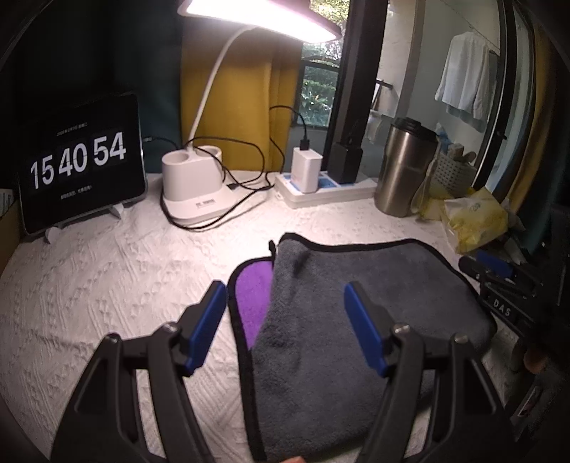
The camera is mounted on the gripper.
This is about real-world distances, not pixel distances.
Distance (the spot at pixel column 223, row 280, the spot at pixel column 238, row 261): 1.2 in.
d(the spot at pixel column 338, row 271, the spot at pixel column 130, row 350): 8.0 in.
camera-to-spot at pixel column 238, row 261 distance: 9.1 in.
